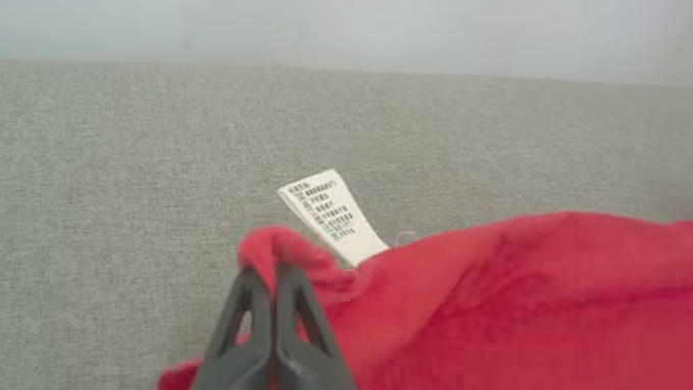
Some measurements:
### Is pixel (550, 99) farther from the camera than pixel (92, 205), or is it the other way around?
pixel (550, 99)

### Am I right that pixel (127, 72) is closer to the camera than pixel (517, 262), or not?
no

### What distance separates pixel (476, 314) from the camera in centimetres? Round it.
19 cm

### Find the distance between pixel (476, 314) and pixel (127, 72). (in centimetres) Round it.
22 cm

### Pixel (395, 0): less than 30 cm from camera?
no

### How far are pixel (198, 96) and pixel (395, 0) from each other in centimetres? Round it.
30 cm

